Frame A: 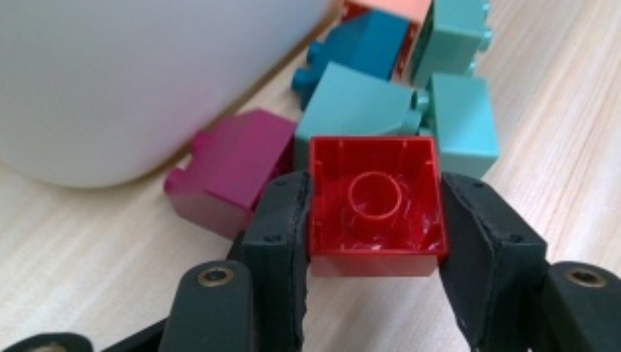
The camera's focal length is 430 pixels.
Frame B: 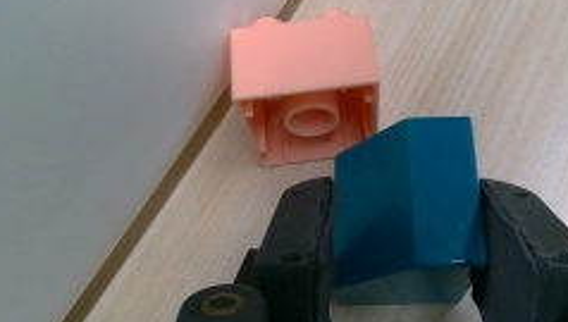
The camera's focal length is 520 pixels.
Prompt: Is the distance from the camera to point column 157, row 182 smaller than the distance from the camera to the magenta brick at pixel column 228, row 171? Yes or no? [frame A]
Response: No

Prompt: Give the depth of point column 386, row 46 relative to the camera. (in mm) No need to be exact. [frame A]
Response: 147 millimetres

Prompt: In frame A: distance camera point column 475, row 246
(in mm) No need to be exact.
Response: 77 millimetres

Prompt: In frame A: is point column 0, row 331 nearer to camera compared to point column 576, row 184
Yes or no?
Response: Yes

